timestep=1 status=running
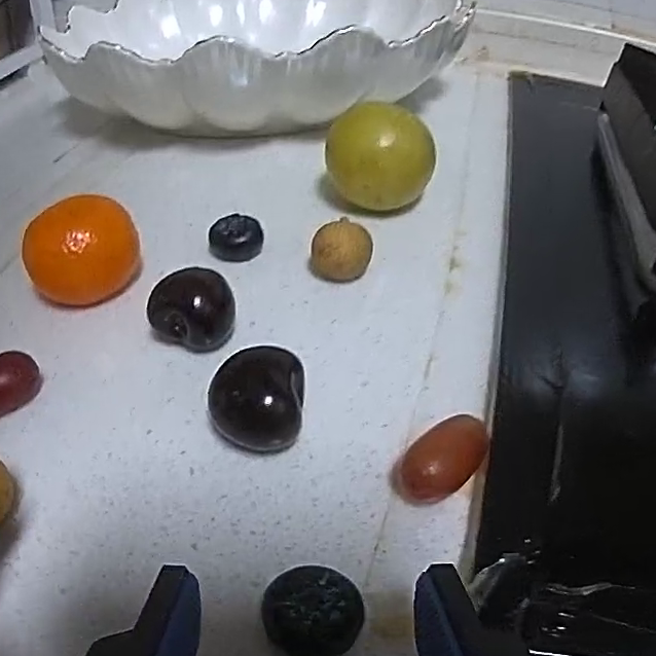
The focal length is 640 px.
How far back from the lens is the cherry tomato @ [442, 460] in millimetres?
It's roughly 157 millimeters from the lens.

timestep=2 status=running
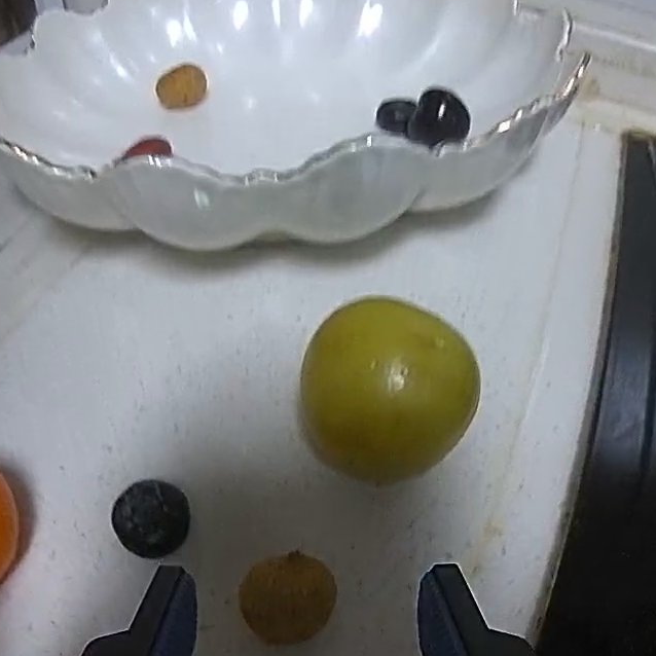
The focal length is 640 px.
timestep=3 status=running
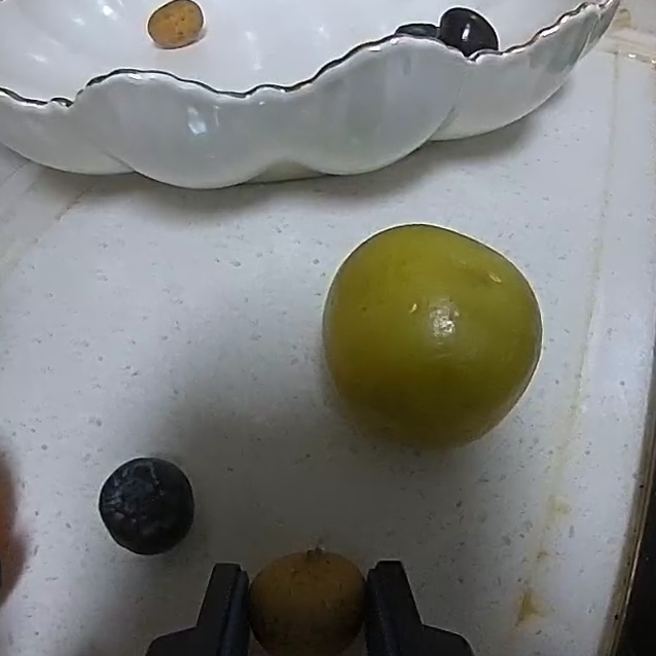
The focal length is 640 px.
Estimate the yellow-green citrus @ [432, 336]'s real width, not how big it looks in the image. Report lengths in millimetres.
Close to 45 millimeters.

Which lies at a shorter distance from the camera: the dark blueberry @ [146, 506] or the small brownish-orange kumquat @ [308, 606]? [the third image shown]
The small brownish-orange kumquat is the nearer one.

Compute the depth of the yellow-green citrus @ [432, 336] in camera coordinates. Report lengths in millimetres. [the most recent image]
117 millimeters from the camera.

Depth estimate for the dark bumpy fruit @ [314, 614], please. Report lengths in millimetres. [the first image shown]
Roughly 131 millimeters.

